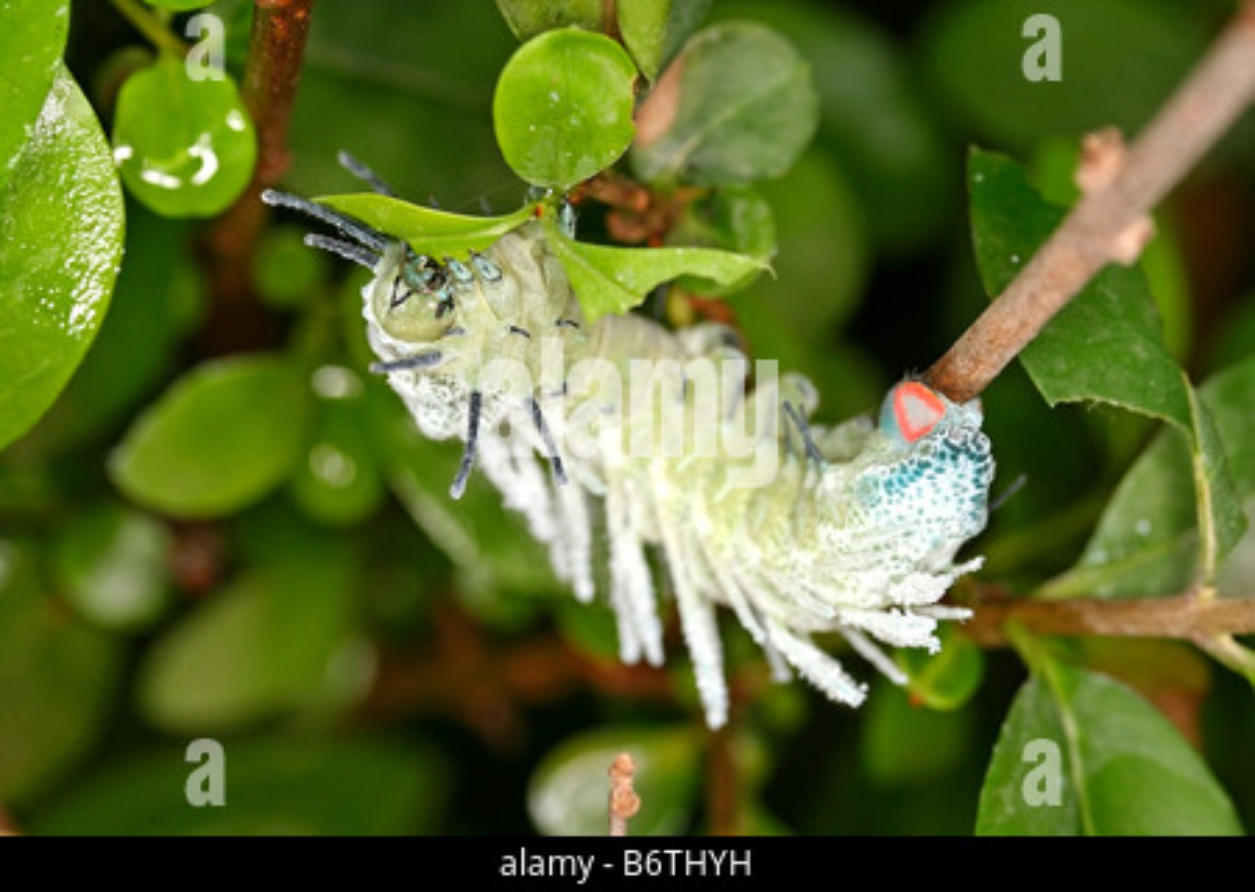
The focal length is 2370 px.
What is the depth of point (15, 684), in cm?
33.5
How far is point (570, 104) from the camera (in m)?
0.240
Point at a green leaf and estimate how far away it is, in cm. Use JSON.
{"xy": [1103, 341], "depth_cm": 25.5}
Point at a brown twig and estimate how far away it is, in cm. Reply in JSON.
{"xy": [623, 793], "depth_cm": 24.4}
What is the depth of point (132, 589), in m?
0.331
